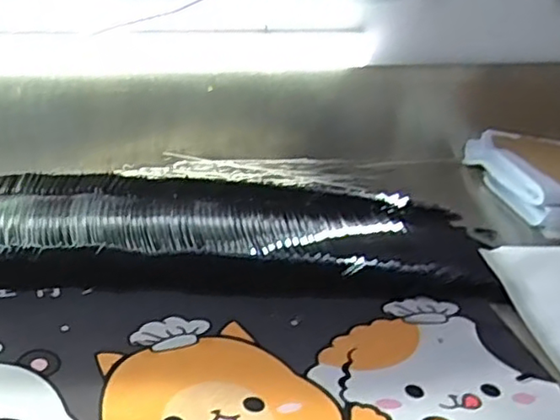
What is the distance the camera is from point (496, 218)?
112.7 centimetres

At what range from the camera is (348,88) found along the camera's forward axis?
54.74 inches

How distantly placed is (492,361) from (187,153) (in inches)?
21.71

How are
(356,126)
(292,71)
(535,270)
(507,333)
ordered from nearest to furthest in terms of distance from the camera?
(507,333) < (535,270) < (292,71) < (356,126)

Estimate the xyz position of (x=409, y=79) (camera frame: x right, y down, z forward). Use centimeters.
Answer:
(24.0, -24.8, 131.7)

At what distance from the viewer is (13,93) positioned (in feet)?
2.89

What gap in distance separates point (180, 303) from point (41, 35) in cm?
50.8

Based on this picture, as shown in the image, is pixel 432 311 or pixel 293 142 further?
pixel 293 142

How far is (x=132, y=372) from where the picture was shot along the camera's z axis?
65.0 centimetres

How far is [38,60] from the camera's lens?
0.96 meters

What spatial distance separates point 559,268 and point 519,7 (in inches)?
18.74

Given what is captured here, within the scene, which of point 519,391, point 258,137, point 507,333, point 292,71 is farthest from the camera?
point 258,137

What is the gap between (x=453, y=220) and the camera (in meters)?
1.01

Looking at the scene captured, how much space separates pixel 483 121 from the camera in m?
1.52

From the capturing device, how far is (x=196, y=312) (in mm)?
752

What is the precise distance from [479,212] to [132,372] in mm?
738

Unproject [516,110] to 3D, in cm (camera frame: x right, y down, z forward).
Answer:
(48.1, -20.1, 145.0)

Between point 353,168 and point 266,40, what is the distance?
26.5cm

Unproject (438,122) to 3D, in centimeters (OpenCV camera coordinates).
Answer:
(30.7, -16.9, 135.9)

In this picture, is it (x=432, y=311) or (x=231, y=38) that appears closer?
(x=432, y=311)

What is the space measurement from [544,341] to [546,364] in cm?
3.0

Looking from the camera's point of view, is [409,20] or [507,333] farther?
[409,20]

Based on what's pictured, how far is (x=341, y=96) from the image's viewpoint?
1.42 meters
